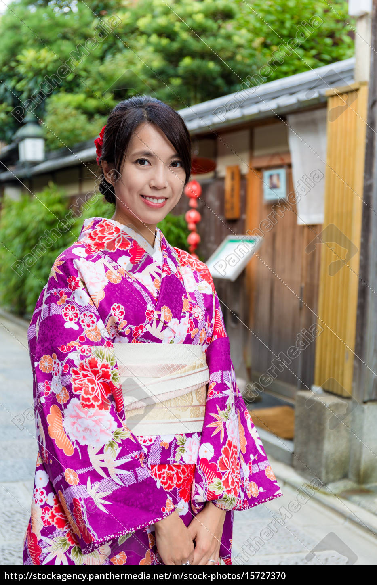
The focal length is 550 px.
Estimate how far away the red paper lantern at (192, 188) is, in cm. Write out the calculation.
Edge pixels: (193, 179), (193, 198)
True size: about 24.0 cm
Size in the image = 198 - 179 = 19 px
Depth = focal length * true size / size in the image = 550 * 24.0 / 19 = 694.7 cm
